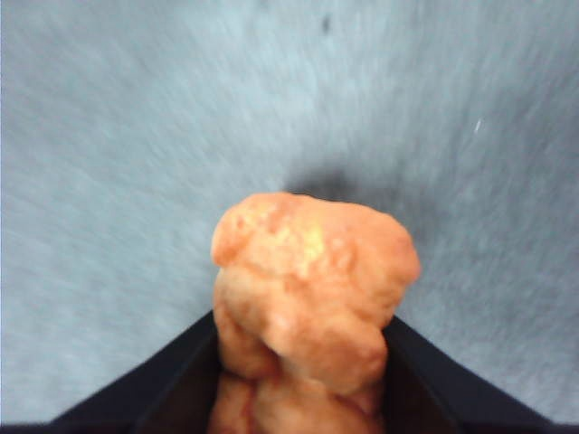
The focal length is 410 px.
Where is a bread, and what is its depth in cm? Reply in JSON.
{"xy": [312, 289], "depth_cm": 8.7}
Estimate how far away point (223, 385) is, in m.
0.098
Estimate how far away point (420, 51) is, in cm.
14.5
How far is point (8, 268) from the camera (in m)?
0.155
